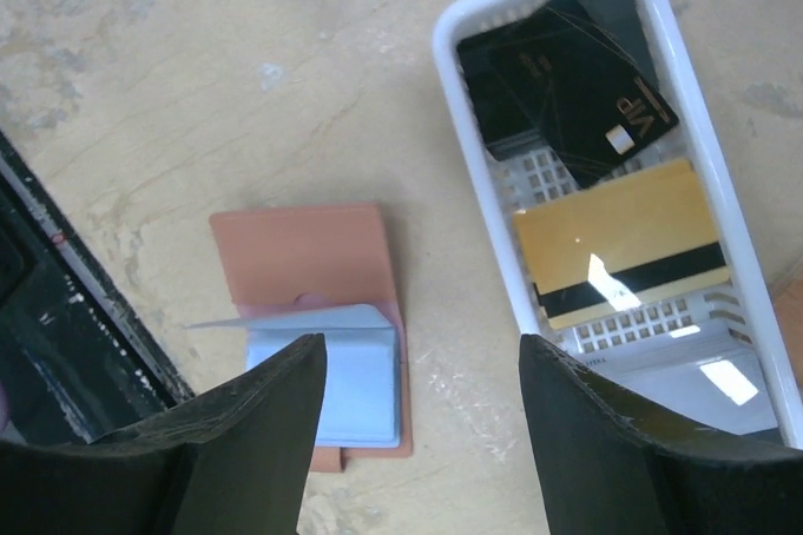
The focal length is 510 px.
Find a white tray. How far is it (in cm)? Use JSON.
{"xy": [519, 182], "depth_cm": 25.8}
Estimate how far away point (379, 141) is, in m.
0.302
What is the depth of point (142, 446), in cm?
6.4
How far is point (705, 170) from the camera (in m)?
0.233
